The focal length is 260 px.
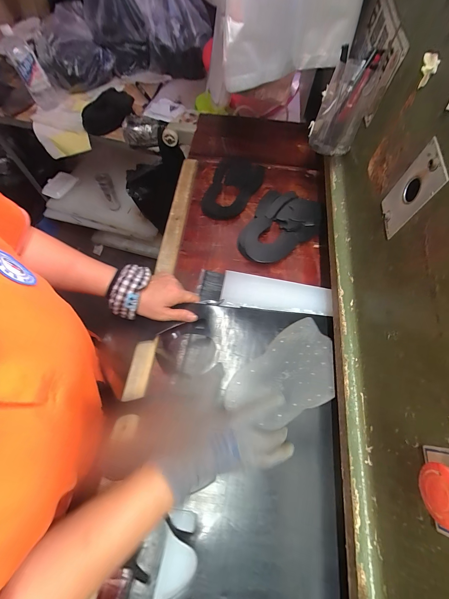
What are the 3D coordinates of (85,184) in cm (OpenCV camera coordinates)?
(-73.5, -60.9, 138.2)

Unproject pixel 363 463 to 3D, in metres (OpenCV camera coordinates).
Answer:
(0.164, 0.194, 0.309)

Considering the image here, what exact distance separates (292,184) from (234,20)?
30.6 centimetres

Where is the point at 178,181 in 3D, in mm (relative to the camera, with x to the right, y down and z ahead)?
(-103, -263, 585)

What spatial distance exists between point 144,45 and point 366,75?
1.038 metres

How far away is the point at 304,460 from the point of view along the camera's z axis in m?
0.504

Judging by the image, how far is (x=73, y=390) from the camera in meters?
0.248

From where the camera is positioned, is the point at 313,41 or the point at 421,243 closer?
the point at 421,243

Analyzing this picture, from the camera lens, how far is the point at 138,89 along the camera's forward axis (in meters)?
1.079

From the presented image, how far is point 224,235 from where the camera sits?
0.559 m

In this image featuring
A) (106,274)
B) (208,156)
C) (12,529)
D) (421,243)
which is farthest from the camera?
(208,156)

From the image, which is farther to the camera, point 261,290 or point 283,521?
point 261,290

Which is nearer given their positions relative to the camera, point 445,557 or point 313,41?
point 445,557

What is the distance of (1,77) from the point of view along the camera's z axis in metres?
1.147

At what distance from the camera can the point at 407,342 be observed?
269 mm

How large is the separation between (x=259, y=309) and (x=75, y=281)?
29.5cm

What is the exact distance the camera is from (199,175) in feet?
2.064

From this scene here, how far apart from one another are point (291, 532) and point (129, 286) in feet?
1.292

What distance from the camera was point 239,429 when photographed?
0.312 m

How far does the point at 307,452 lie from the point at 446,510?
0.368 metres

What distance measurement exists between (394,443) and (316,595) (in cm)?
20.9

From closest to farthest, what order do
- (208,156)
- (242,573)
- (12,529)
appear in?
1. (12,529)
2. (242,573)
3. (208,156)

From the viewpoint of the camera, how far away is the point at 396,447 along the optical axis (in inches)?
10.49
